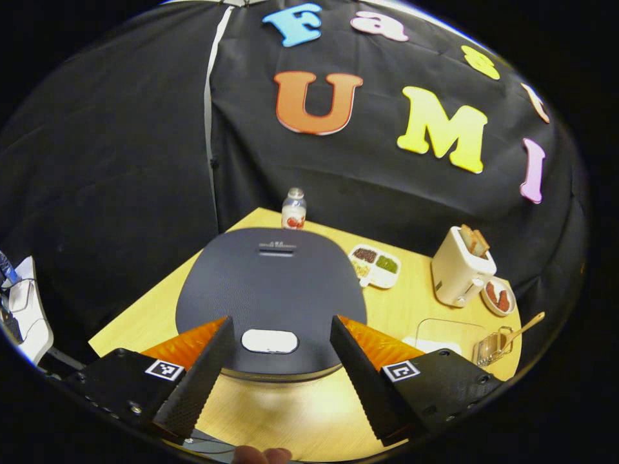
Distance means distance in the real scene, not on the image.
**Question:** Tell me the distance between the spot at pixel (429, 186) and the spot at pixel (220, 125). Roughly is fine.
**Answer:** Roughly 80 cm.

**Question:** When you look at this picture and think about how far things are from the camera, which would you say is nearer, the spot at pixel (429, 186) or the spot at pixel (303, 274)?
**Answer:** The spot at pixel (303, 274) is closer to the camera.

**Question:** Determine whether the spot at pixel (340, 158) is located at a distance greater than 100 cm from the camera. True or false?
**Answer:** False

